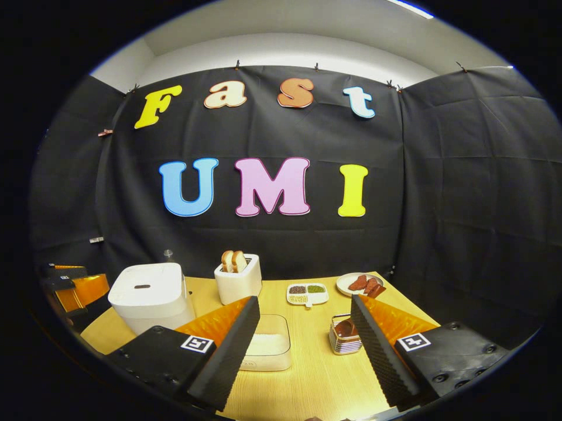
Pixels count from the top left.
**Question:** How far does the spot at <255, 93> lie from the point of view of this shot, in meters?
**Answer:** 0.847

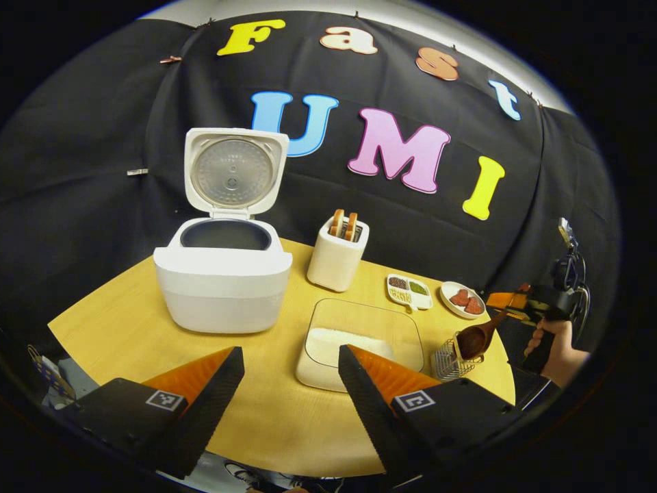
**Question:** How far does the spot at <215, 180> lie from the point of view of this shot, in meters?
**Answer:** 0.454

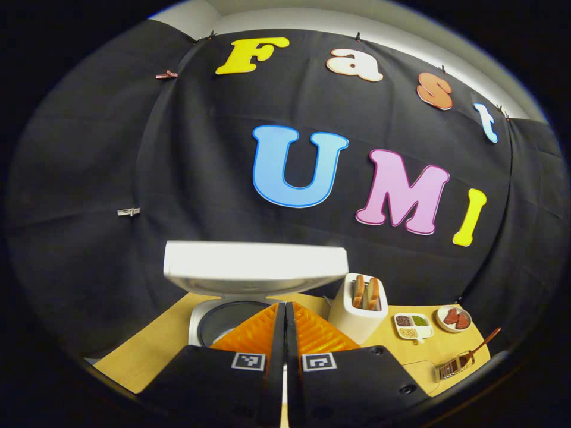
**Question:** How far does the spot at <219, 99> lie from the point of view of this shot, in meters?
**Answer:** 0.582

